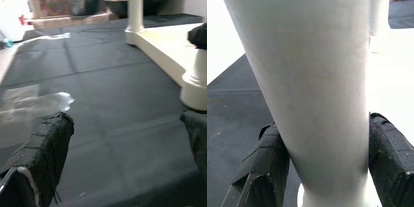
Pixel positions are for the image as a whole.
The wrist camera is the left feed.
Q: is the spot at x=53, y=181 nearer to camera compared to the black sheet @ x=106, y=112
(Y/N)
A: Y
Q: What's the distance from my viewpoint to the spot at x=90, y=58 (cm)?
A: 42.5 centimetres
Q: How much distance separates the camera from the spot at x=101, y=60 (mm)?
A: 406 millimetres
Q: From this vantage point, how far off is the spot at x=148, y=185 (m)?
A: 0.148 metres
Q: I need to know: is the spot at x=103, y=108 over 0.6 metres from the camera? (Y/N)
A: N
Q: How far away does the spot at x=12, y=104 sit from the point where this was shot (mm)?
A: 280 millimetres
